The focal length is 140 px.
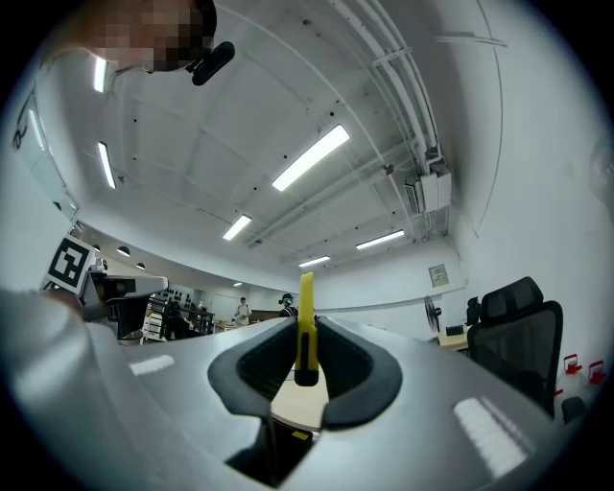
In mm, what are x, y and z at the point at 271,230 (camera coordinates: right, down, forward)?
(-1064, -445, 4278)

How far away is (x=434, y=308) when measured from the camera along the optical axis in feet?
7.443

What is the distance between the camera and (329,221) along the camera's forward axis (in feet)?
12.568

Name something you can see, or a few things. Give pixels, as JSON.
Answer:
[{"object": "utility knife", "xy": [305, 330]}]

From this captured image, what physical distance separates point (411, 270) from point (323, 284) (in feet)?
11.072

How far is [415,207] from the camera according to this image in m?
2.418

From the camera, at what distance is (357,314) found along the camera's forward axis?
4.711 m

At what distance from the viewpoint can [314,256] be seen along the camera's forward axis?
548.7cm

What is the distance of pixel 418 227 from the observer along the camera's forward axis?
3.559m

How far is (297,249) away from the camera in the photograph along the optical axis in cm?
533.8

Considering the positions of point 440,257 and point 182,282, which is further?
point 182,282

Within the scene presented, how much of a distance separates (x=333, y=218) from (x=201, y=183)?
3.385m

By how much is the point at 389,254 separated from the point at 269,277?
14.645ft

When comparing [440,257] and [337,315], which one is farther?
[337,315]

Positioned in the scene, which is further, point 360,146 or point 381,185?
point 381,185

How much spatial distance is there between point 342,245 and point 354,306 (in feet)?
7.365

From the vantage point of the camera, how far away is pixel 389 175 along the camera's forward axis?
1903mm

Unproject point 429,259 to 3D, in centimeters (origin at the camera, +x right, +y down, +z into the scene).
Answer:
(368.7, 42.4, 361.1)
